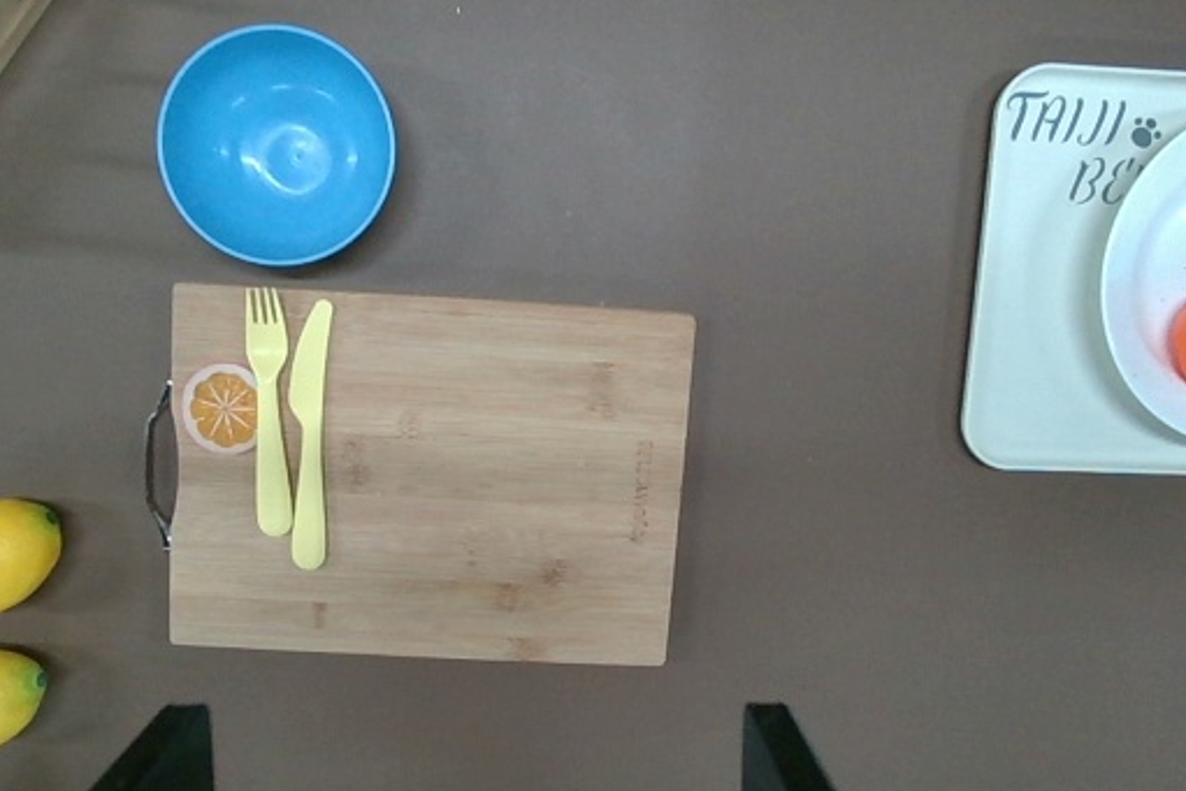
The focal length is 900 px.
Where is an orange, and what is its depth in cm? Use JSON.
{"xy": [217, 407], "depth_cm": 56.9}
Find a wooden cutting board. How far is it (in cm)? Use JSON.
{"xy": [507, 437], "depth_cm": 58.2}
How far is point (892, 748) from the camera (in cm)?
63.8
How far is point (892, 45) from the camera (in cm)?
57.6
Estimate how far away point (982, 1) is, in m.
0.575
